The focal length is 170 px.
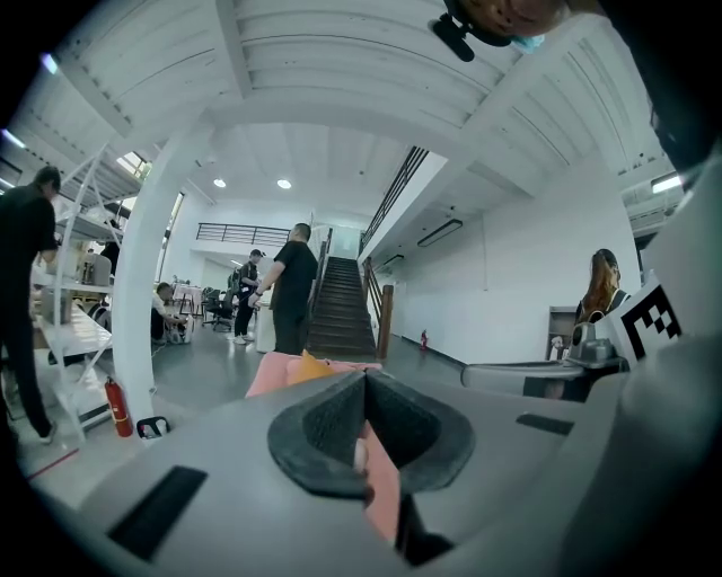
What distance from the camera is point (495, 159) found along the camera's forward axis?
48.14 inches

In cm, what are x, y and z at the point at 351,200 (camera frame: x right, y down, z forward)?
(-44.4, -355.0, 644.7)

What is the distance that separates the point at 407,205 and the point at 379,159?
3.36 meters

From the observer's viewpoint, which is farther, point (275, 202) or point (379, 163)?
point (275, 202)

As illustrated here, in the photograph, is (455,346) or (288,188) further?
(288,188)

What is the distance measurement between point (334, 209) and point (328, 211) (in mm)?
353

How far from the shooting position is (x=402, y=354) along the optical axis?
10.310 feet

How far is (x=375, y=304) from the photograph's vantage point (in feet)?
11.82

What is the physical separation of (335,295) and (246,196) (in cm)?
624.9

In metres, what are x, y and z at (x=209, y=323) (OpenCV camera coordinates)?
(-3.414, 0.820, 3.006)

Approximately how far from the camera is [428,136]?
1.12 m

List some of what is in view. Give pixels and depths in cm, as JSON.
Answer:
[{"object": "armchair", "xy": [274, 373], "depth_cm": 71.3}, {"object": "staircase", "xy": [339, 316], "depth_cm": 353.3}]

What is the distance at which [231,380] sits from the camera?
1.35 metres

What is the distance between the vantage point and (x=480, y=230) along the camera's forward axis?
7.986 feet

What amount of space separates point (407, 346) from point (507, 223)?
3.12 meters

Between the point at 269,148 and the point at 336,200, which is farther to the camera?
the point at 336,200

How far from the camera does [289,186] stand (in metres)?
5.54

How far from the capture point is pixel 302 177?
17.303ft
